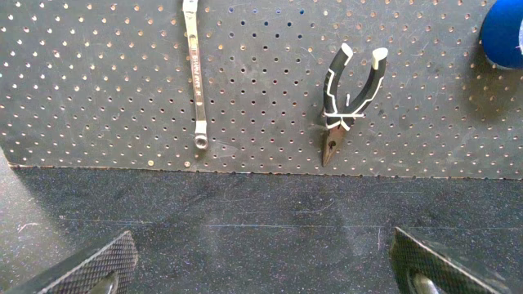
offset from gripper axis to the blue tape roll located at (502, 29)	right: 24.2 centimeters and up: 6.2 centimeters
the long wrench located at (198, 88) vs the pegboard located at (96, 107) gripper proximity	the long wrench
the blue tape roll located at (502, 29) ahead of fingertips along the approach axis	24.8 centimeters
